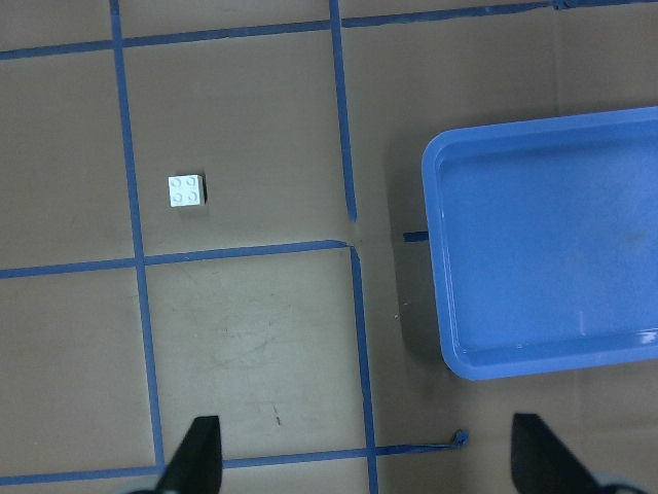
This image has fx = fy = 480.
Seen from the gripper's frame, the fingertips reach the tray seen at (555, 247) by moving 23.7cm right, 2.0cm up and 37.2cm forward.
